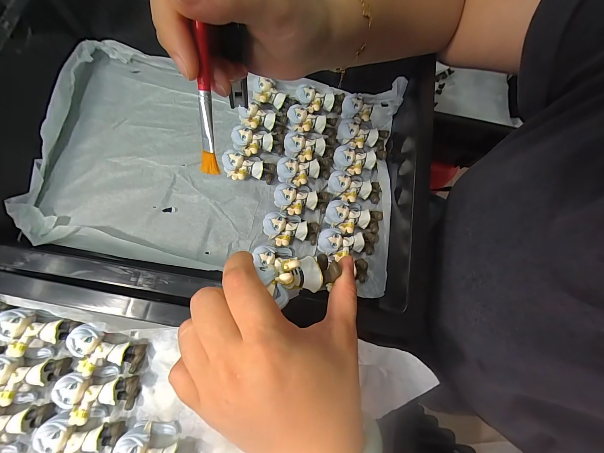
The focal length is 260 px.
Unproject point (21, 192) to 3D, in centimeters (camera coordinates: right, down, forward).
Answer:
(-30.8, -3.7, 28.3)

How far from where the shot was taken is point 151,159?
0.32 metres

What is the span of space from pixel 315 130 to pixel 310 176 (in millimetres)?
65

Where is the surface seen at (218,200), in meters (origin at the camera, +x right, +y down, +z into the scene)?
(-0.101, -0.032, 0.314)

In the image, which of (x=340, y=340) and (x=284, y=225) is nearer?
(x=340, y=340)

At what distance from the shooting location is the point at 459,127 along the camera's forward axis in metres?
0.53

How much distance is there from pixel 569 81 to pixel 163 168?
39.6cm

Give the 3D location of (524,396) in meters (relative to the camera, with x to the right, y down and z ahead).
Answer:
(0.135, 0.103, 0.157)

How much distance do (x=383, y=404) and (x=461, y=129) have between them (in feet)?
1.80

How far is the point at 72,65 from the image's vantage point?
311mm

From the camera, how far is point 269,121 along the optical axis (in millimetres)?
325

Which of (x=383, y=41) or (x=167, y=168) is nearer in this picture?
(x=383, y=41)

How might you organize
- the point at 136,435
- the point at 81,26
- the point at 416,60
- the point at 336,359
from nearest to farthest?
the point at 336,359 < the point at 136,435 < the point at 416,60 < the point at 81,26

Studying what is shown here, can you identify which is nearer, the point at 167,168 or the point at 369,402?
the point at 369,402

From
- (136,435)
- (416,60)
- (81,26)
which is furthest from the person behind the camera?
(81,26)

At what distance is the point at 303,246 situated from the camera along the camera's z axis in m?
0.31

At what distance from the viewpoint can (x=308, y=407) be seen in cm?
11.8

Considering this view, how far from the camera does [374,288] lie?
0.28 meters

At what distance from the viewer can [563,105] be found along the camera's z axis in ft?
0.65

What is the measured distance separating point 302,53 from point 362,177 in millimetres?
195

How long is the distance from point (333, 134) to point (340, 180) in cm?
7.3

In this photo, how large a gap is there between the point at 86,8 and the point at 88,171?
179mm

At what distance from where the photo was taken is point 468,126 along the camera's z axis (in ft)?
1.72
